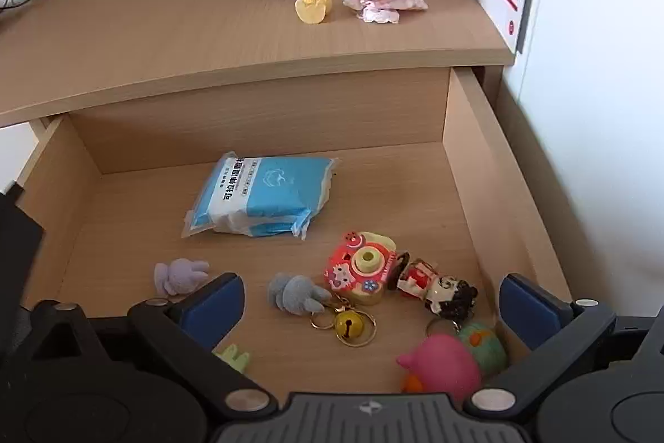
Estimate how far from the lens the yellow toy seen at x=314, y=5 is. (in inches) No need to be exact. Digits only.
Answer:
16
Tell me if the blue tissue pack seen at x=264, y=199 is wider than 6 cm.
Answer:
Yes
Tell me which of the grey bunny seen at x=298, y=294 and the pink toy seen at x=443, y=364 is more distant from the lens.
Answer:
grey bunny
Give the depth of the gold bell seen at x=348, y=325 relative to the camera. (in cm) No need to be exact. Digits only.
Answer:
32
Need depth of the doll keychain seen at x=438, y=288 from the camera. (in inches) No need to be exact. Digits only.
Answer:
12
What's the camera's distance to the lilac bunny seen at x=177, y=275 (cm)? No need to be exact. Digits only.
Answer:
34
